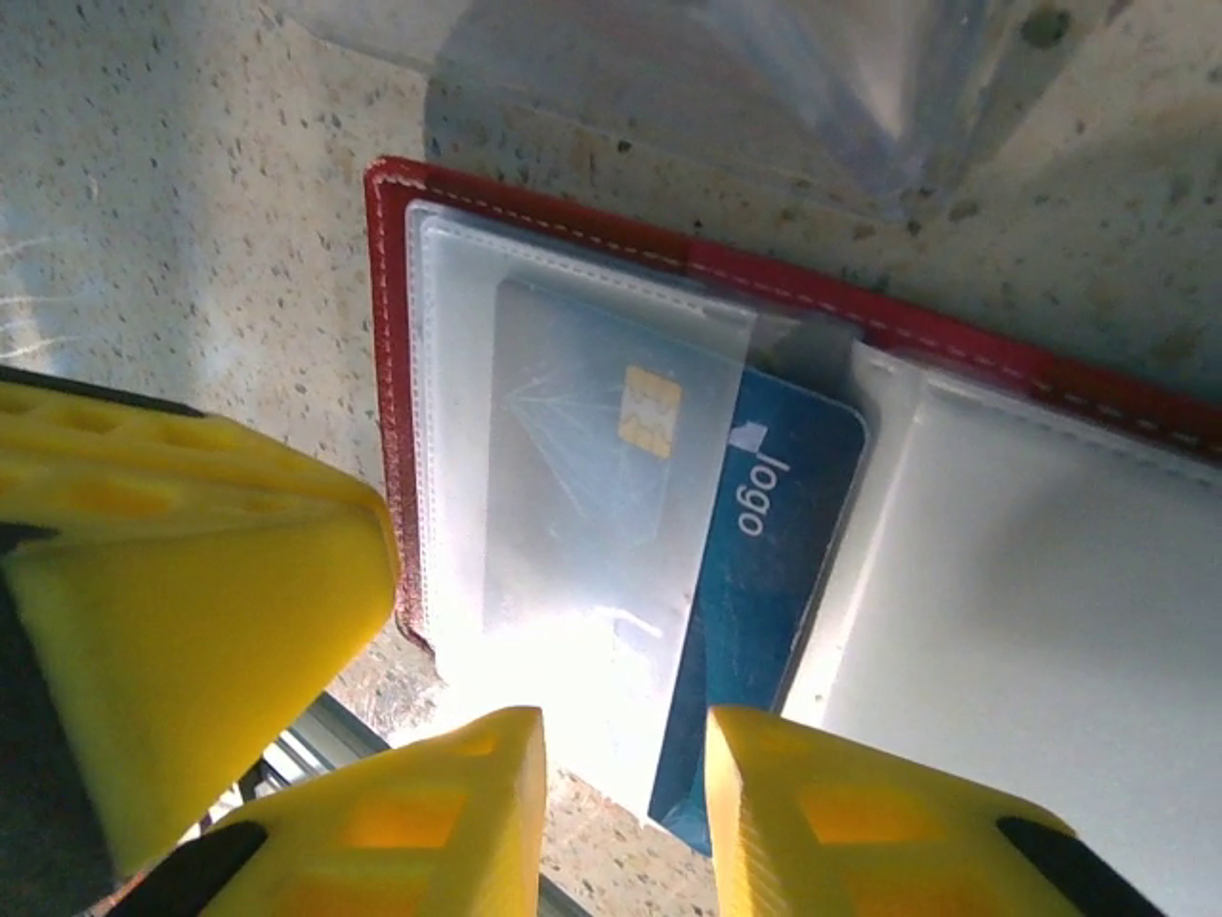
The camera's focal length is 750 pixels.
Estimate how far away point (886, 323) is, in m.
0.080
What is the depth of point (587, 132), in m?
0.098
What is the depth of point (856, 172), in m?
0.079
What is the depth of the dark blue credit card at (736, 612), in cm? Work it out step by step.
Real size ≈ 1.5 cm
Edges: (694, 603), (802, 627)
Size in pixels = √((802 − 694)² + (627 − 603)²) = 111 px
Depth = focal length × real size ÷ size in pixels = 750 × 1.5 ÷ 111 = 10.1 cm
